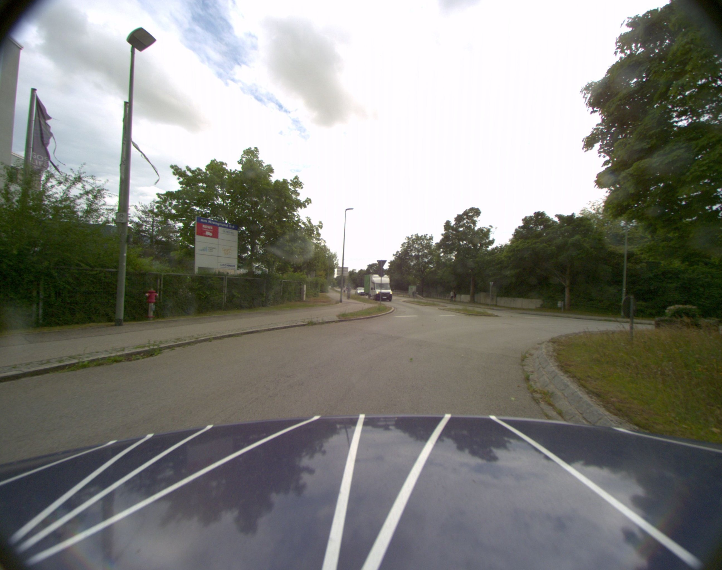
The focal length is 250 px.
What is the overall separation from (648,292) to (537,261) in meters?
9.90

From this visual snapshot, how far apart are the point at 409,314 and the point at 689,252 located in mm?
12225

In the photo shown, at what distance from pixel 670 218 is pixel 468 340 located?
574cm

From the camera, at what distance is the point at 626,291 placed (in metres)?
21.4

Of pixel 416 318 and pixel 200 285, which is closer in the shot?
pixel 200 285

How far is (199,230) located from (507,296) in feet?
109

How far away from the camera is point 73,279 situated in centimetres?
731

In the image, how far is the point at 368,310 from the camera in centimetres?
1663

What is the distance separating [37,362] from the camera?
469 centimetres

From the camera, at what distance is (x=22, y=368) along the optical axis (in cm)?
440

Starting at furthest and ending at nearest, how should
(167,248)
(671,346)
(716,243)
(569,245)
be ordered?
1. (167,248)
2. (569,245)
3. (716,243)
4. (671,346)

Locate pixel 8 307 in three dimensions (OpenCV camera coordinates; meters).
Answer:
(-8.90, 0.49, 6.37)

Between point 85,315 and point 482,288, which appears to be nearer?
point 85,315

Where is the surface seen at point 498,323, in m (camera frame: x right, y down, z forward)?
(7.35, 1.93, 13.69)

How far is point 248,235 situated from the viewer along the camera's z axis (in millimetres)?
16238

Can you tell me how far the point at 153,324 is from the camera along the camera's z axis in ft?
29.0

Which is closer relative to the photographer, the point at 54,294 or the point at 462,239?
the point at 54,294

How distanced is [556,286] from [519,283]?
11.4ft

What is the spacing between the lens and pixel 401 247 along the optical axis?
175 feet

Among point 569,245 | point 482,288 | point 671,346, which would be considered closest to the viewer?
point 671,346

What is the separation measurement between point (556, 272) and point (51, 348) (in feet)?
102

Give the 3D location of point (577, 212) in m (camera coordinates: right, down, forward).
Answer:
(21.07, -7.33, 24.79)

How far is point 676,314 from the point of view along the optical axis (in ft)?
27.5
